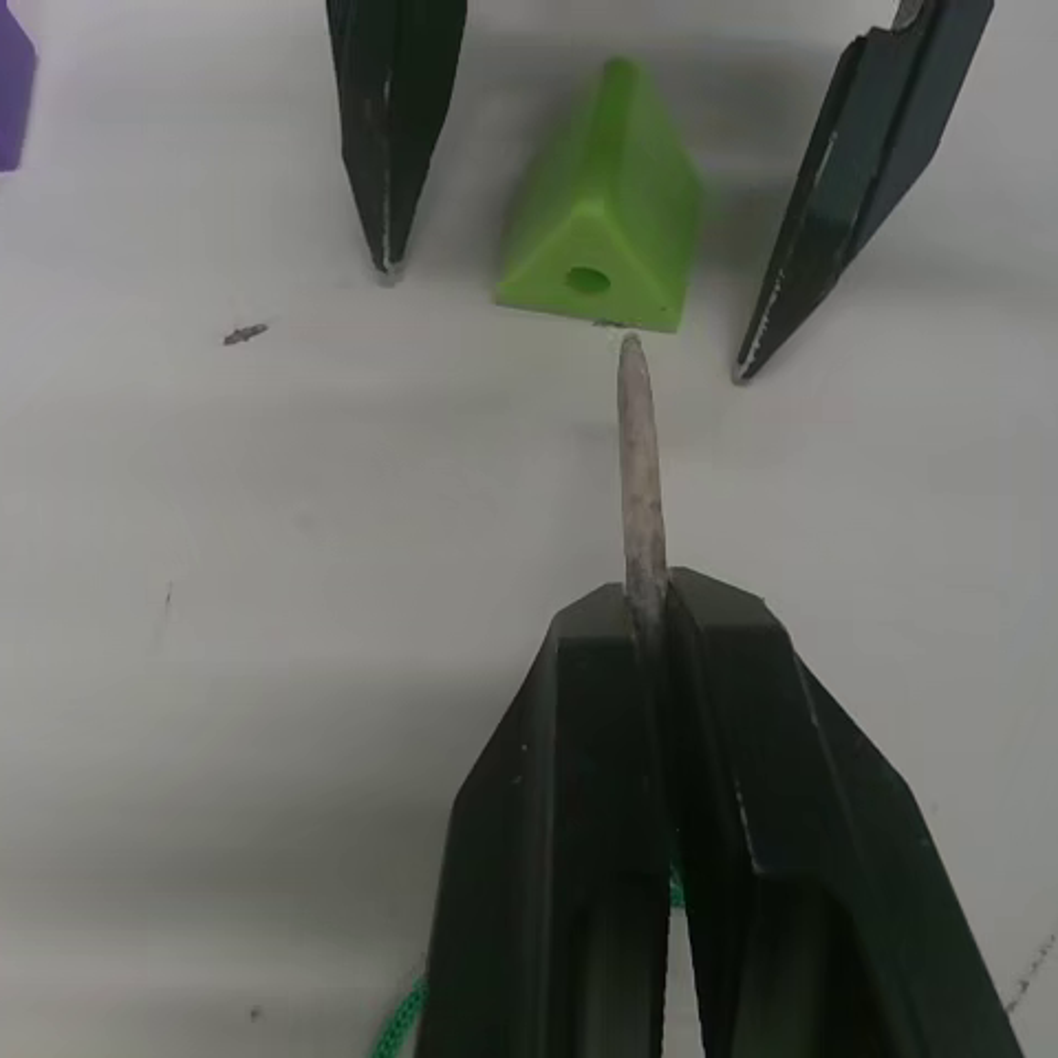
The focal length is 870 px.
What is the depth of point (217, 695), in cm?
12.5
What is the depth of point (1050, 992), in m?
0.11
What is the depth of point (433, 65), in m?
0.13
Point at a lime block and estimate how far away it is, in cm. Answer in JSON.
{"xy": [605, 203], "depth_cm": 12.5}
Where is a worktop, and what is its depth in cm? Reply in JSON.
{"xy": [199, 664], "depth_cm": 12.6}
